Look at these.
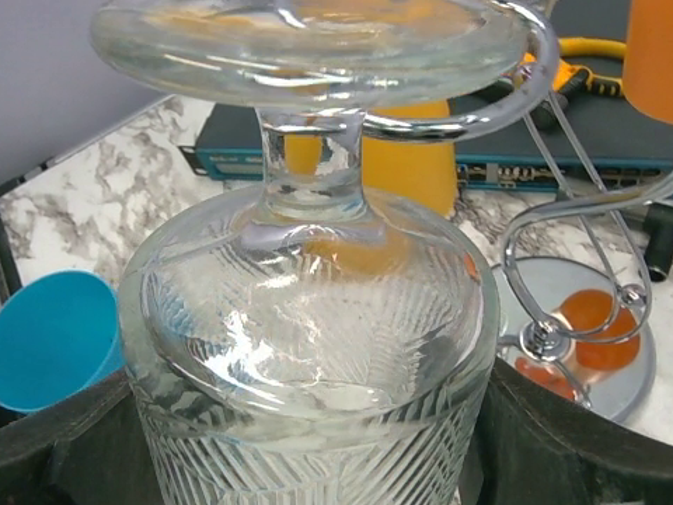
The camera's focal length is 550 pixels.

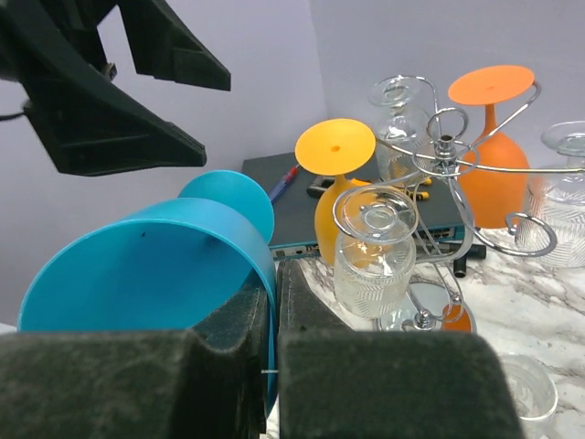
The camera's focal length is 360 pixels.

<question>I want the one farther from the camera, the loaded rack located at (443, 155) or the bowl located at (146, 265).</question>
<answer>the loaded rack</answer>
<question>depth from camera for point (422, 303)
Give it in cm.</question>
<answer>57.3 cm</answer>
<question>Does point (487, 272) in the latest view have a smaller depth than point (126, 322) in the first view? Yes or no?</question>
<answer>no</answer>
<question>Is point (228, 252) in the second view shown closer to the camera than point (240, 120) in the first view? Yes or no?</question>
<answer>yes</answer>
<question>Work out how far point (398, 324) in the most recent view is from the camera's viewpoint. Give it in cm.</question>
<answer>54.0 cm</answer>
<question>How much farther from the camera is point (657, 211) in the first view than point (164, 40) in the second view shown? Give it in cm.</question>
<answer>15.2 cm</answer>
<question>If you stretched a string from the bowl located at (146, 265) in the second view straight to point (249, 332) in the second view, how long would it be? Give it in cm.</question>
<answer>9.4 cm</answer>
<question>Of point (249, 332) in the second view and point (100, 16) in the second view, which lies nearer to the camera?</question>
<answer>point (249, 332) in the second view</answer>
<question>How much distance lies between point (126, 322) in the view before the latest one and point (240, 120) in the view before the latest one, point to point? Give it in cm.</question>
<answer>47.8 cm</answer>
